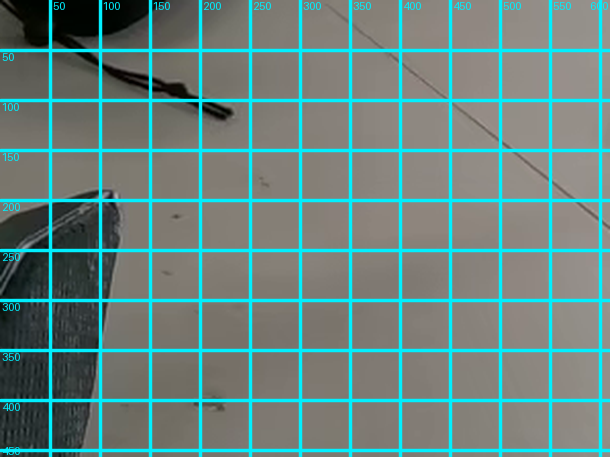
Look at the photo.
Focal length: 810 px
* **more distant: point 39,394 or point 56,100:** point 56,100
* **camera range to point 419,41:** 0.469 m
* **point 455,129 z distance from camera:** 0.396 m
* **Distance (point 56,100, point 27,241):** 0.274 m
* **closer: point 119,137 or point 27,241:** point 27,241
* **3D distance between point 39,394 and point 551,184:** 0.331 m
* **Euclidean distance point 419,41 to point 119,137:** 0.215 m
